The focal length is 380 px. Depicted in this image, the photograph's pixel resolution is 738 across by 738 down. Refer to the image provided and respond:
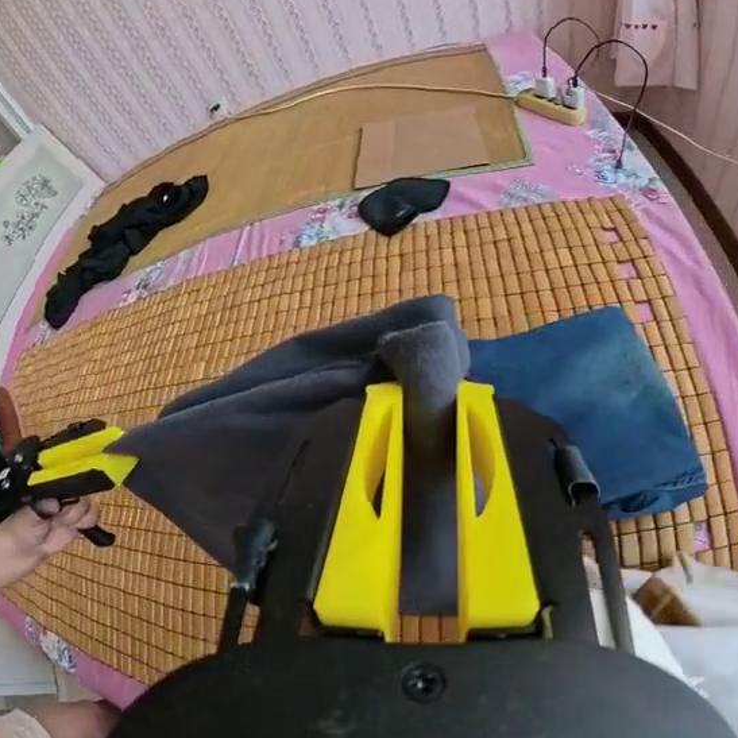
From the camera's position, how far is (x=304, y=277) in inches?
17.94

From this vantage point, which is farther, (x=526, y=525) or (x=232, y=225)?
(x=232, y=225)

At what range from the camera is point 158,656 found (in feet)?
1.00

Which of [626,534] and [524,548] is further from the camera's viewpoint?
[626,534]

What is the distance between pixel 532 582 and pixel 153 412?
50.5cm

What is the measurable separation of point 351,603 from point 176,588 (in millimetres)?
387

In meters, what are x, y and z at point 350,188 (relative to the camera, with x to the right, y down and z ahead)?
(-0.033, -0.259, 0.513)

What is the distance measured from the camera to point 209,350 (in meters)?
0.46

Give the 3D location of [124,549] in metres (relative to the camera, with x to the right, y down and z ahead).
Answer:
(-0.302, 0.209, 0.377)

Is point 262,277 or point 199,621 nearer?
point 199,621

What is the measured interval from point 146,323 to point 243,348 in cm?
23.6

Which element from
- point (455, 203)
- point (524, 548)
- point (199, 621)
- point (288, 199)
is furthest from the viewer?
point (288, 199)

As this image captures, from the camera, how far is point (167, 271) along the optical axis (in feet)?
1.94

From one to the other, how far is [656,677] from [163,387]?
533 millimetres

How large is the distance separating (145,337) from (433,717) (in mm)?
613

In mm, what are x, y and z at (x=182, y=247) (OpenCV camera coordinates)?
(-329, -210, 610)

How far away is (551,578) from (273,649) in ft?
0.16

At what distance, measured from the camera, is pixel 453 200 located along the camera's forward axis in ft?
1.42

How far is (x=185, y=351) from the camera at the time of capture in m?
0.48

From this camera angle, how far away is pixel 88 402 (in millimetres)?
527

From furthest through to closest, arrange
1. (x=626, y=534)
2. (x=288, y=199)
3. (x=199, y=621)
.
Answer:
(x=288, y=199) > (x=199, y=621) > (x=626, y=534)

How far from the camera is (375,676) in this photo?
0.140ft

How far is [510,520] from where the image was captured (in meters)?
0.07
